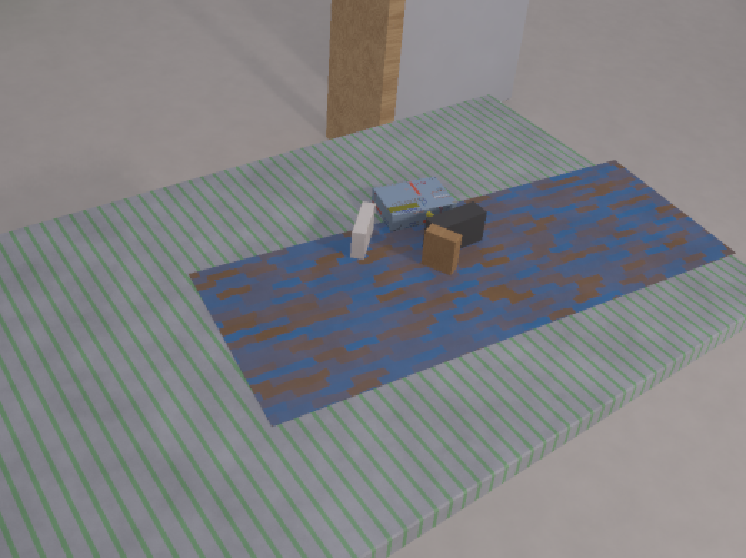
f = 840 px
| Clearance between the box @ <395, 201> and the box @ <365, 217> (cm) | 1.9 |
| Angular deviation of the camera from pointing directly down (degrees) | 49 |
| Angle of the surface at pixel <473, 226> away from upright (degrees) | 1 |
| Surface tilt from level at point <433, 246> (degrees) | 90 |
